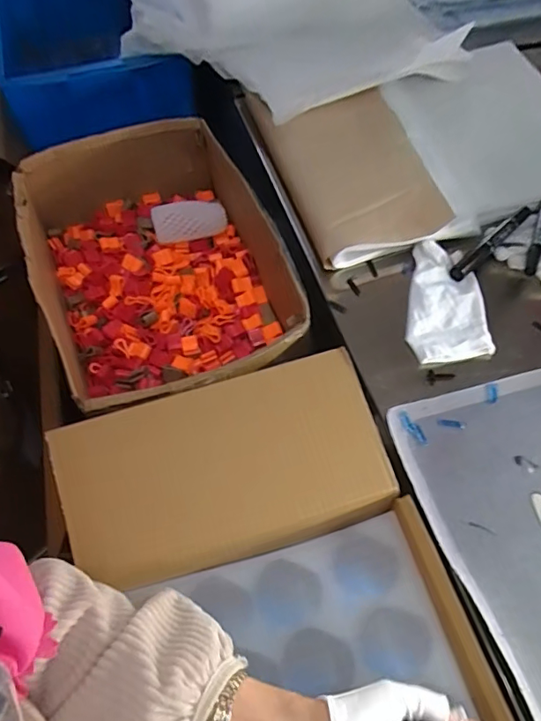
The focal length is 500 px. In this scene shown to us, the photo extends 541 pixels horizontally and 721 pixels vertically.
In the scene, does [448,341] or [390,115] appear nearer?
[448,341]

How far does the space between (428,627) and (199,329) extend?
17.65 inches

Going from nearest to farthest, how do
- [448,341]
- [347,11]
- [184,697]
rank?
[184,697] < [448,341] < [347,11]

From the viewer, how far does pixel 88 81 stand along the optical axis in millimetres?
809

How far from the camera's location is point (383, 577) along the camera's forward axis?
1.527 feet

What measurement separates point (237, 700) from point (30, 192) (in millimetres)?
712

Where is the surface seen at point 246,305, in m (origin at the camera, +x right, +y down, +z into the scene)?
(-0.035, -0.074, 0.737)

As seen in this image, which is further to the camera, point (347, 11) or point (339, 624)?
point (347, 11)

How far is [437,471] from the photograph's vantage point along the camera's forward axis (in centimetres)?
47.0

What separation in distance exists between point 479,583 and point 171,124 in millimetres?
712

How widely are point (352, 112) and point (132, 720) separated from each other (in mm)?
711

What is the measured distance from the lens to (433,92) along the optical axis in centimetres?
76.0

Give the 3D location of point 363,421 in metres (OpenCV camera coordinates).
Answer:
(0.088, 0.060, 0.476)

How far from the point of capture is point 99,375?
640mm

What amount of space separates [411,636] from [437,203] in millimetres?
457

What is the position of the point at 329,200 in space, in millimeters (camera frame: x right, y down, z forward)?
(72, -192, 657)

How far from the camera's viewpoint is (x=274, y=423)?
0.469 m

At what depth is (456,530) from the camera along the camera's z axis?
1.454ft

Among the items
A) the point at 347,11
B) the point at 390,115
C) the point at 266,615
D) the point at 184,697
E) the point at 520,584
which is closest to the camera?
the point at 184,697

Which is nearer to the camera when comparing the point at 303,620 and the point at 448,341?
the point at 303,620

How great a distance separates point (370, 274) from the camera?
2.096 feet

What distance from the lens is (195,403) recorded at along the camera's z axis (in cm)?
46.6

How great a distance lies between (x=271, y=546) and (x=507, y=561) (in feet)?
0.699
